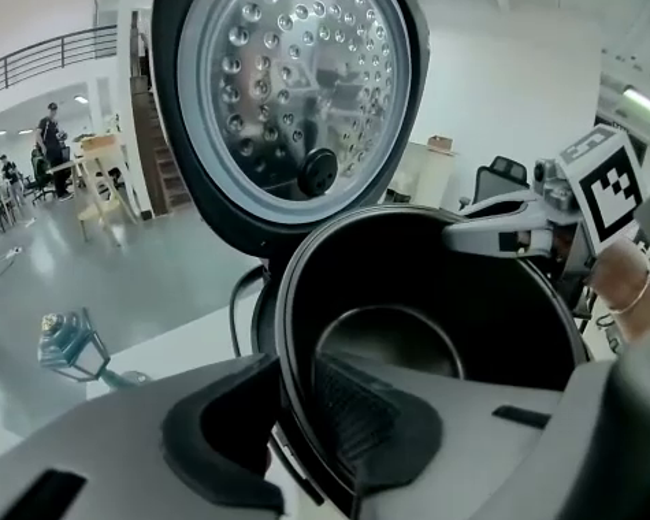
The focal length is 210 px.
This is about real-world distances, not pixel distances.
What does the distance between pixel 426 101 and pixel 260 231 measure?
280.2 cm

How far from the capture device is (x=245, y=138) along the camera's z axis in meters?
0.115

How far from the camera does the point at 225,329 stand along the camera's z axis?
1.119 ft

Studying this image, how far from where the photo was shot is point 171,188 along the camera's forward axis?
1749mm

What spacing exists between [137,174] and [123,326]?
4.611ft

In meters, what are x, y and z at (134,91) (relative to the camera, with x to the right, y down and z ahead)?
(-1.476, -1.376, 0.932)

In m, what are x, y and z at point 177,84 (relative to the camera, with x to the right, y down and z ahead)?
(-0.066, -0.083, 0.063)

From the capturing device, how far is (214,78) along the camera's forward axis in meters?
0.077

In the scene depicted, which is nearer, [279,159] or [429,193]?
[279,159]

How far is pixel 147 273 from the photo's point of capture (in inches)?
42.23

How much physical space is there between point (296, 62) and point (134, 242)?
1.924 metres

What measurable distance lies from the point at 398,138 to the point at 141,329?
1.267 m

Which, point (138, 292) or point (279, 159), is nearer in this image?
point (279, 159)

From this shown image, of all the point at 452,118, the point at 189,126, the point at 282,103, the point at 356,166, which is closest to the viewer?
the point at 189,126

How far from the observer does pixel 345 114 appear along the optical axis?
16.3cm

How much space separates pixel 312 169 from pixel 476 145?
2.563 metres

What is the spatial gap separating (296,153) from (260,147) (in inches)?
1.35

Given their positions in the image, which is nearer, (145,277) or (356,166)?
(356,166)

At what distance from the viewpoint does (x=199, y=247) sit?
53.60 inches

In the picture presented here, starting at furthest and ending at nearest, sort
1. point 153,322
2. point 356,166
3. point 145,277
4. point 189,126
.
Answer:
point 145,277
point 153,322
point 356,166
point 189,126

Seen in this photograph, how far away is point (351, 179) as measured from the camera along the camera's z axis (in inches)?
8.63

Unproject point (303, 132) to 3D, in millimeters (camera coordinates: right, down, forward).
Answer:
(-15, -100, 145)

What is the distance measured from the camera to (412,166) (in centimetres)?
232.4
